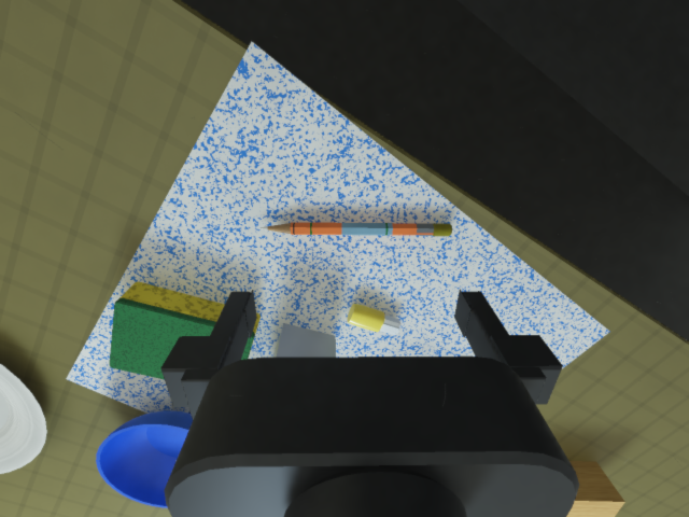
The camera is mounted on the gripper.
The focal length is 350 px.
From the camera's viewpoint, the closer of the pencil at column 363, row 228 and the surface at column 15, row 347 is the pencil at column 363, row 228.
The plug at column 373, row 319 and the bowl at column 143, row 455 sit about 0.266 metres from each other.
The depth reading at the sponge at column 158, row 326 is 0.248 metres.
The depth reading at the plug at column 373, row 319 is 0.271 metres.
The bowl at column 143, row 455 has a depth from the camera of 0.336 metres.
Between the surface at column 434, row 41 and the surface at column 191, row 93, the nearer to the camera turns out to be the surface at column 191, row 93.
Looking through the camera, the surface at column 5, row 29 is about 0.195 metres away.
